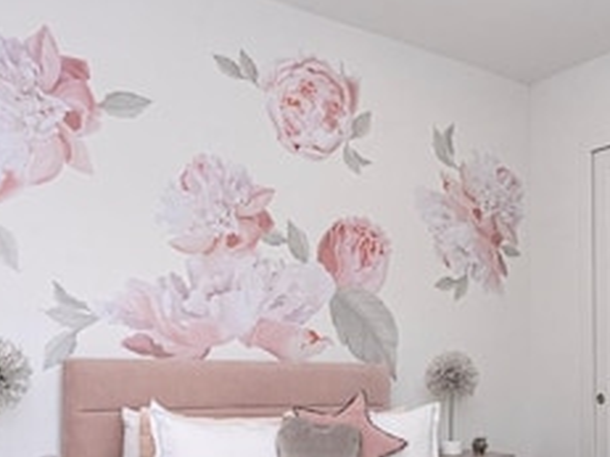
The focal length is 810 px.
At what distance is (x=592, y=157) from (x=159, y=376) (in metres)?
2.91

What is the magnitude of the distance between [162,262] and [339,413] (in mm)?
1101

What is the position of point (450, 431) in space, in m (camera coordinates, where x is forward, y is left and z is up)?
(4.75, -0.88, -1.24)

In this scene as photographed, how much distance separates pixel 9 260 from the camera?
3725mm

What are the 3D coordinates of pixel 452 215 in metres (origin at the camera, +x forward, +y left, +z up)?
(4.97, -0.92, 0.08)

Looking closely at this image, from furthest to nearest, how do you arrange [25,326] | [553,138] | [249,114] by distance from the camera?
1. [553,138]
2. [249,114]
3. [25,326]

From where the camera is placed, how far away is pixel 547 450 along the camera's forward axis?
492cm

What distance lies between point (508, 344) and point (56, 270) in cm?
274

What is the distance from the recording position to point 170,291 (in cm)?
403

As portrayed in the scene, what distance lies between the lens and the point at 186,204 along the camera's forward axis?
4.14 meters

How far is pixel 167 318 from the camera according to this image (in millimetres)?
4003

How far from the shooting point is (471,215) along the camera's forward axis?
5050mm

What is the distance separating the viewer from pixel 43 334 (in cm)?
374

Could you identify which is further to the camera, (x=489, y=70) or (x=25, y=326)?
(x=489, y=70)

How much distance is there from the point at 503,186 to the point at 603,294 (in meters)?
1.00

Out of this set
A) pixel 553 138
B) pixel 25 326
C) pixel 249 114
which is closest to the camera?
pixel 25 326

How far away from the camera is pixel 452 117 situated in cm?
509

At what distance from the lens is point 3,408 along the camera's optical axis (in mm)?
3573

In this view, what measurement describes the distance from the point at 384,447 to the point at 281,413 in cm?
69

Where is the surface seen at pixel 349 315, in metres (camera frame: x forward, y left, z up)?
(4.51, -0.26, -0.49)

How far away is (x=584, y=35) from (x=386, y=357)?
2188mm

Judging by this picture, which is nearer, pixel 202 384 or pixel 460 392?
pixel 202 384

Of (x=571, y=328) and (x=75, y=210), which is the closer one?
(x=75, y=210)
